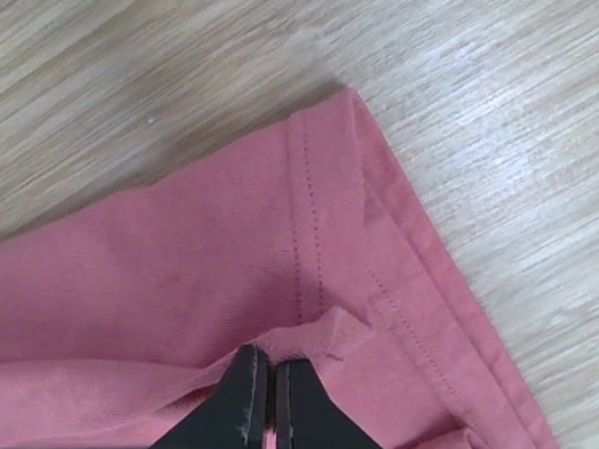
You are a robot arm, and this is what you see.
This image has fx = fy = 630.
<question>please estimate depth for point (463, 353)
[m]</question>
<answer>0.212 meters</answer>
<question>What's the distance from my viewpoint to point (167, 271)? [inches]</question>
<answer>7.9 inches</answer>
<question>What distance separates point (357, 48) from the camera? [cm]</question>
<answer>18.7 centimeters</answer>
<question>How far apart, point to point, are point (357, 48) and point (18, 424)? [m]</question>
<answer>0.166 meters</answer>
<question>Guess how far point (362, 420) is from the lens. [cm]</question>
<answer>21.6 centimeters</answer>
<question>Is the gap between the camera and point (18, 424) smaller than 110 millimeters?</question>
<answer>no</answer>
